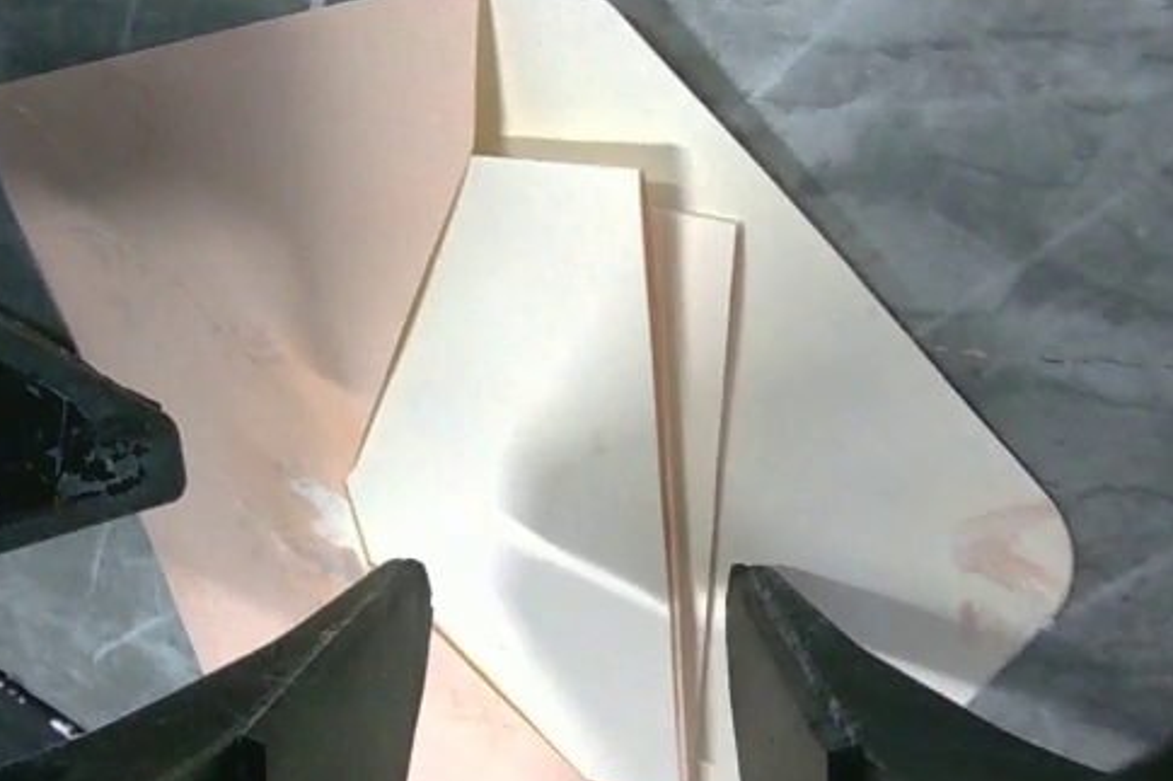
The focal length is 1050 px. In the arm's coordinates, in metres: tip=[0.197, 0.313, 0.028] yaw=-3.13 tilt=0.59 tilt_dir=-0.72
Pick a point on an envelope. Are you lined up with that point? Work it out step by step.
Envelope: at (255, 172)
Spot straight below the gripper: (619, 539)
Error right in the image ≈ -0.062 m
Error up in the image ≈ 0.050 m
Image right, in the arm's axes = (cos(yaw), sin(yaw)) = (cos(-3.13), sin(-3.13)) = (-1.000, -0.012)
Image up, in the arm's axes = (-sin(yaw), cos(yaw)) = (0.012, -1.000)
Move = error right × image right + error up × image up = -0.062 × (-1.000, -0.012) + 0.050 × (0.012, -1.000) = (0.063, -0.049) m
New position = tip + move = (0.197, 0.313) + (0.063, -0.049) = (0.260, 0.264) m
Length of the move = √(0.063² + (-0.049)²) = 0.080 m
Lined up (within 0.02 m)? 0.080 ≥ 0.02, so no
